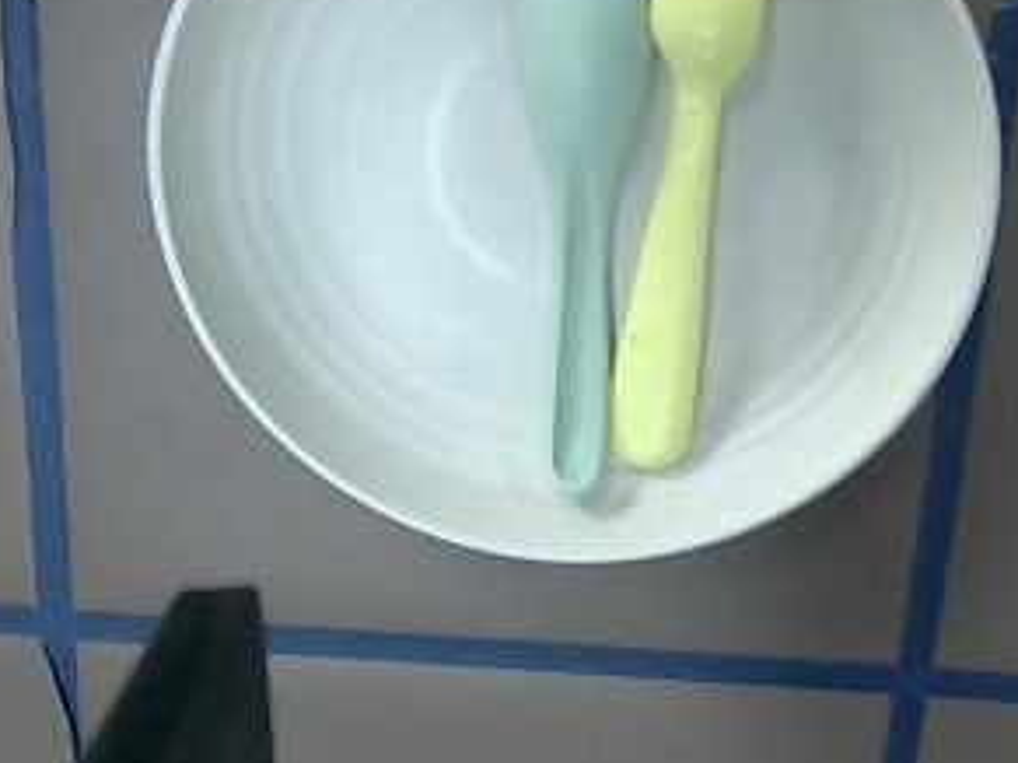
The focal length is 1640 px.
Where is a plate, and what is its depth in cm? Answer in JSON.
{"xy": [348, 194], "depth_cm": 40.7}
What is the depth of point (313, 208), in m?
0.406
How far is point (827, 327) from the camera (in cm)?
41.6
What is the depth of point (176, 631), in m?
0.133
